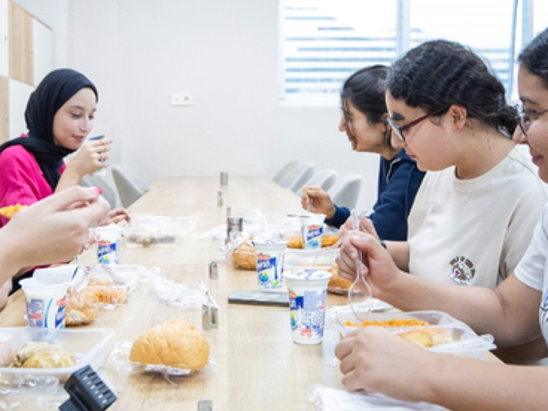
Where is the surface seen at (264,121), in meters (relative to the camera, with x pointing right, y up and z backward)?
(-0.09, 0.73, -6.67)

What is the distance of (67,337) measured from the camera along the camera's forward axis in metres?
1.22

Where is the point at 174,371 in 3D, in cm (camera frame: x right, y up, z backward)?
(-15, -24, -111)

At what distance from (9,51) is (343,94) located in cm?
302

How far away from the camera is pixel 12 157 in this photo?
2.82 metres

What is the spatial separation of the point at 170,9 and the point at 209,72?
2.03 ft

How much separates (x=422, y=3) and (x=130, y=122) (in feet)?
8.97

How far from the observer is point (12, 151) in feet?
9.30

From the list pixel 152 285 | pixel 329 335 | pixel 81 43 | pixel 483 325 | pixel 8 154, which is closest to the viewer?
pixel 329 335

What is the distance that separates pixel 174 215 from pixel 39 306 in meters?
2.07

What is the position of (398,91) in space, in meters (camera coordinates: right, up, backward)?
(0.31, 0.28, -1.95)

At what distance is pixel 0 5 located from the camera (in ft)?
16.2

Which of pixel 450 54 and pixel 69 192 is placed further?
pixel 450 54

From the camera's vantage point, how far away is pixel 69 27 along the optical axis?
627 cm

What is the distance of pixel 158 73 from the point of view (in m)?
6.57

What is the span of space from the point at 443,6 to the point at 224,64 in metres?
1.97

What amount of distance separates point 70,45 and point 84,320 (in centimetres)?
537

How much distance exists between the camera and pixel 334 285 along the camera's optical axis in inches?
69.1

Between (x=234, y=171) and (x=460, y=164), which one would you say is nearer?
(x=460, y=164)

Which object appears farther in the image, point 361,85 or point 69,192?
point 361,85

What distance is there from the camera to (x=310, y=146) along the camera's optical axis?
265 inches

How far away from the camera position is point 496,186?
6.06 feet

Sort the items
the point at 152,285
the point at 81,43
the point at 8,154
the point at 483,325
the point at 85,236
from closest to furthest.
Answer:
the point at 85,236 < the point at 483,325 < the point at 152,285 < the point at 8,154 < the point at 81,43
